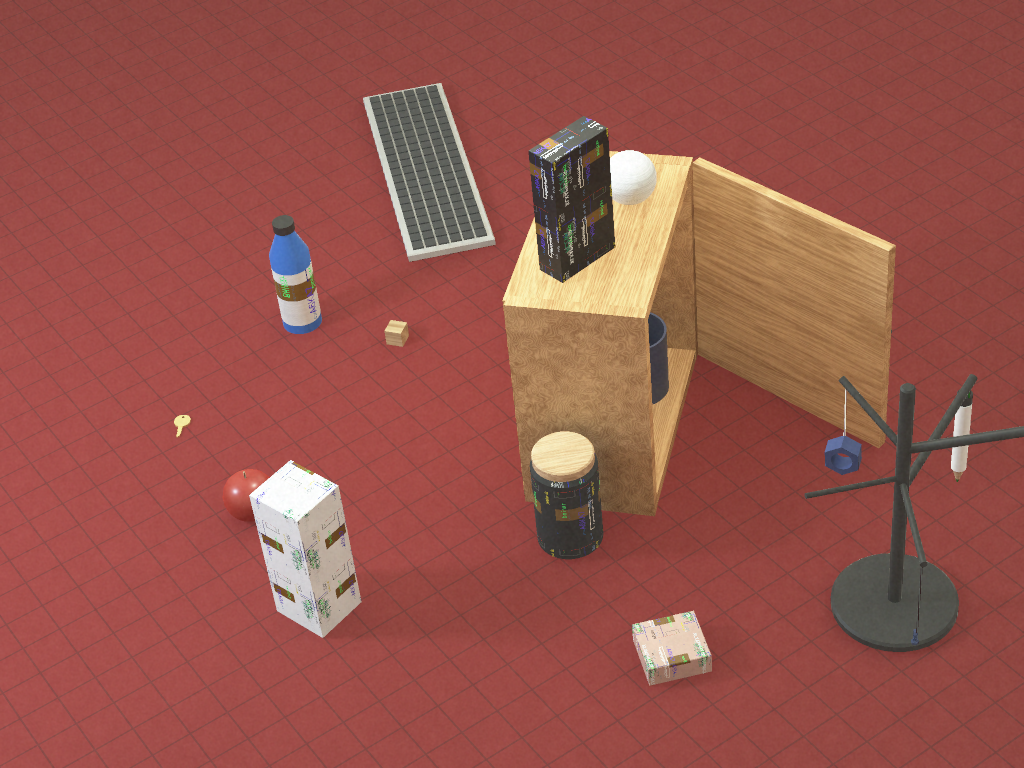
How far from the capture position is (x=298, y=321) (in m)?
2.85

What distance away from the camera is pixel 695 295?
8.807 ft

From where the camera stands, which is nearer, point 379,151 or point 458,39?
point 379,151

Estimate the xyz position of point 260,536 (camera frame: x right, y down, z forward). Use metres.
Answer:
(-0.296, 0.180, 2.379)

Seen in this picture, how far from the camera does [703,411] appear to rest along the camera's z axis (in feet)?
8.77

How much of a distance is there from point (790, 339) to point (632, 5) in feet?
3.41

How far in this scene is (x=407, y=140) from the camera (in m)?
3.17

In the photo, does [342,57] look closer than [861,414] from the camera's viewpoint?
No

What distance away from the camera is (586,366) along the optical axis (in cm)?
239.2

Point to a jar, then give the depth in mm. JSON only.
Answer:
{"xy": [566, 495], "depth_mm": 2411}

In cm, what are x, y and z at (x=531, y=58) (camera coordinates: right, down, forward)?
(3.2, -53.9, 334.3)

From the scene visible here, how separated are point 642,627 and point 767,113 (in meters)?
1.10

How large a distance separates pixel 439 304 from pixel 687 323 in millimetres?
383

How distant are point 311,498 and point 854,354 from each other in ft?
2.32

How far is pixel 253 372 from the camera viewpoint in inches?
110.53

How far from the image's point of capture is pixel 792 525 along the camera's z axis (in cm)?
250.5

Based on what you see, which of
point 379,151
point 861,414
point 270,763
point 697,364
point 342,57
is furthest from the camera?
point 342,57

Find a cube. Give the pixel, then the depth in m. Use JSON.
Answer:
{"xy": [396, 333], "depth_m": 2.808}

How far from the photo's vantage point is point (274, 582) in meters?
2.43
